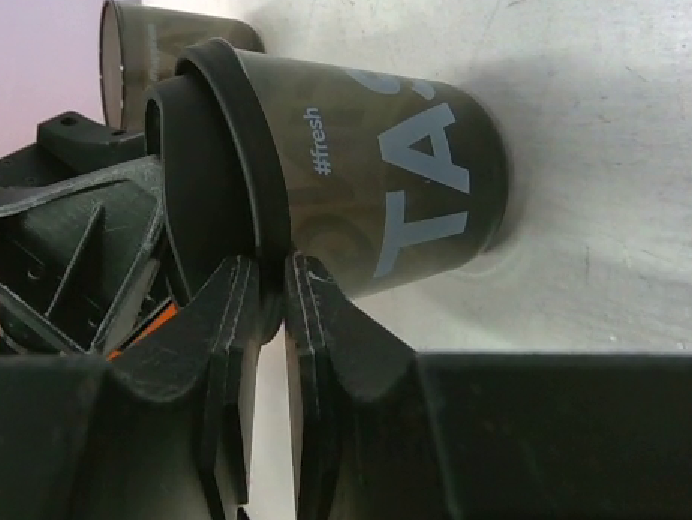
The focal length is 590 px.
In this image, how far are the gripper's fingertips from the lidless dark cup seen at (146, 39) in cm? Roughly 20.7 cm.
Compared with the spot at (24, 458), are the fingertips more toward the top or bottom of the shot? Top.
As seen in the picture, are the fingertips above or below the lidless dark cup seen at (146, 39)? Below.
